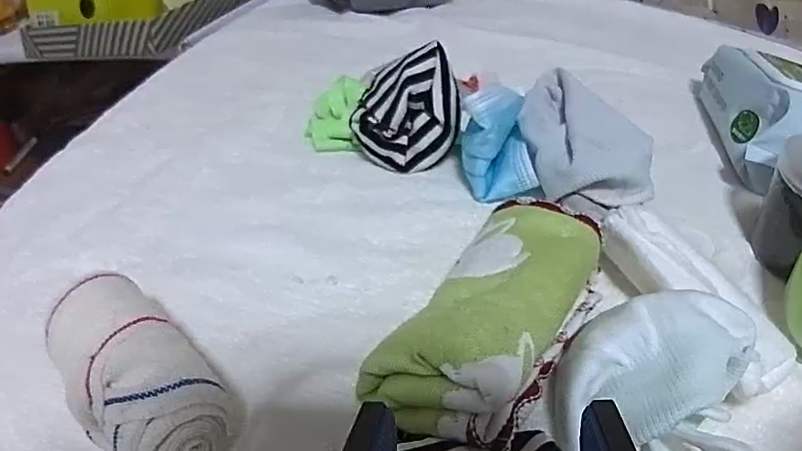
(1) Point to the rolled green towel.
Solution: (487, 320)
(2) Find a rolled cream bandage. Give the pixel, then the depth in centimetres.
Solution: (148, 380), 13.9 cm
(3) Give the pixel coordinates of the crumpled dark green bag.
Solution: This photo doesn't show any crumpled dark green bag.
